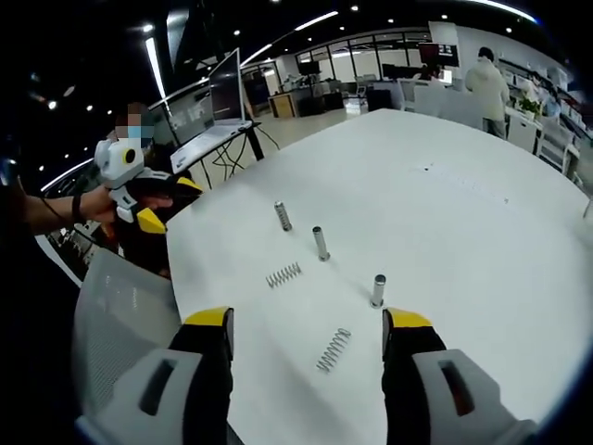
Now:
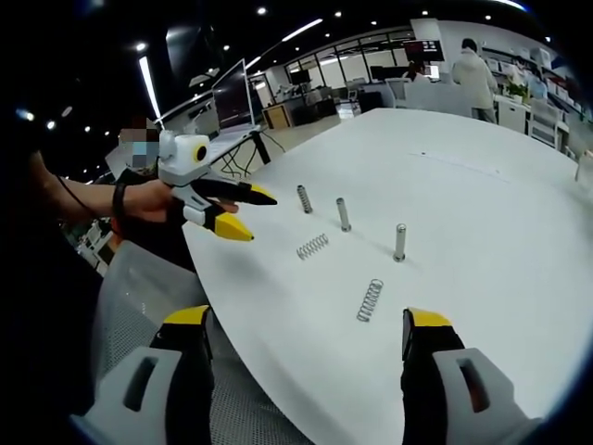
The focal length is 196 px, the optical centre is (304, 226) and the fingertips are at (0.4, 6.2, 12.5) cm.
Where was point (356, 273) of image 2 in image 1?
[326, 313]
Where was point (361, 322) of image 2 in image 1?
[321, 372]
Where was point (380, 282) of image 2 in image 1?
[348, 331]
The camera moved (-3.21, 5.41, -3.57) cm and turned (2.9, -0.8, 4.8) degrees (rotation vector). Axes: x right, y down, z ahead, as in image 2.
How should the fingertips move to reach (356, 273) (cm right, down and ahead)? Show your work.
In image 1: (326, 313)
Lens distortion: too large to triangulate
Depth by eye ≈ 25.4 cm
Right of the camera ≈ 7.0 cm
Down from the camera ≈ 6.3 cm
Offset = (right, down, depth) - fingertips = (7.0, 6.3, 25.4) - (0.4, 6.2, 12.5) = (6.6, 0.1, 12.9) cm
If I closed now, would that point be between the fingertips? no
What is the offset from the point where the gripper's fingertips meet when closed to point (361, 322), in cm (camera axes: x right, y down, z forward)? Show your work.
In image 1: (321, 372)
Lens distortion: too large to triangulate
Depth by eye ≈ 20.0 cm
Right of the camera ≈ 6.6 cm
Down from the camera ≈ 11.0 cm
Offset = (right, down, depth) - fingertips = (6.6, 11.0, 20.0) - (0.4, 6.2, 12.5) = (6.2, 4.8, 7.5) cm
If I closed now, would that point be between the fingertips? no
